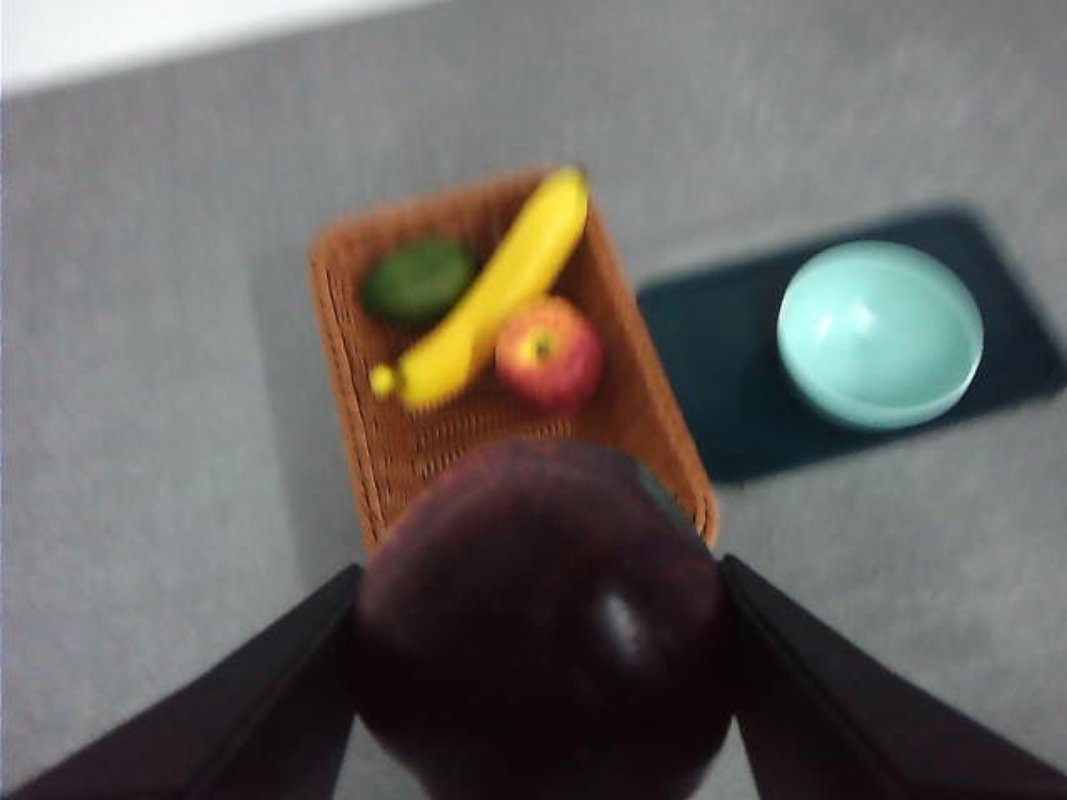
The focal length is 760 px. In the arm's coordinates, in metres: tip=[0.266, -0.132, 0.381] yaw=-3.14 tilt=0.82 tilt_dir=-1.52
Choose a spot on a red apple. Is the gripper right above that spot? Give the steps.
Red apple: pixel (551, 350)
Going straight down, the gripper lands at: (552, 582)
Offset right in the picture ≈ -0.014 m
Offset up in the picture ≈ 0.201 m
Picture right, in the arm's axes = (cos(yaw), sin(yaw)) = (cos(-3.14), sin(-3.14)) = (-1.000, -0.002)
Picture up, in the arm's axes = (-sin(yaw), cos(yaw)) = (0.002, -1.000)
Move = offset right × picture right + offset up × picture up = -0.014 × (-1.000, -0.002) + 0.201 × (0.002, -1.000) = (0.014, -0.201) m
New position = tip + move = (0.266, -0.132) + (0.014, -0.201) = (0.280, -0.333) m
Distance to move = √(0.014² + (-0.201)²) = 0.201 m
Lined up (within 0.02 m)? 0.201 ≥ 0.02, so no
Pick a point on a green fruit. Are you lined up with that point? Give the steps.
Green fruit: pixel (427, 274)
Going straight down, the gripper lands at: (552, 582)
Offset right in the picture ≈ -0.095 m
Offset up in the picture ≈ 0.268 m
Picture right, in the arm's axes = (cos(yaw), sin(yaw)) = (cos(-3.14), sin(-3.14)) = (-1.000, -0.002)
Picture up, in the arm's axes = (-sin(yaw), cos(yaw)) = (0.002, -1.000)
Move = offset right × picture right + offset up × picture up = -0.095 × (-1.000, -0.002) + 0.268 × (0.002, -1.000) = (0.096, -0.268) m
New position = tip + move = (0.266, -0.132) + (0.096, -0.268) = (0.362, -0.400) m
Distance to move = √(0.096² + (-0.268)²) = 0.285 m
Lined up (within 0.02 m)? 0.285 ≥ 0.02, so no
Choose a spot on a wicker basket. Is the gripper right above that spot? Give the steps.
Wicker basket: pixel (397, 449)
Going straight down, the gripper lands at: (552, 582)
Offset right in the picture ≈ -0.115 m
Offset up in the picture ≈ 0.160 m
Picture right, in the arm's axes = (cos(yaw), sin(yaw)) = (cos(-3.14), sin(-3.14)) = (-1.000, -0.002)
Picture up, in the arm's axes = (-sin(yaw), cos(yaw)) = (0.002, -1.000)
Move = offset right × picture right + offset up × picture up = -0.115 × (-1.000, -0.002) + 0.160 × (0.002, -1.000) = (0.115, -0.160) m
New position = tip + move = (0.266, -0.132) + (0.115, -0.160) = (0.381, -0.292) m
Distance to move = √(0.115² + (-0.160)²) = 0.197 m
Lined up (within 0.02 m)? 0.197 ≥ 0.02, so no
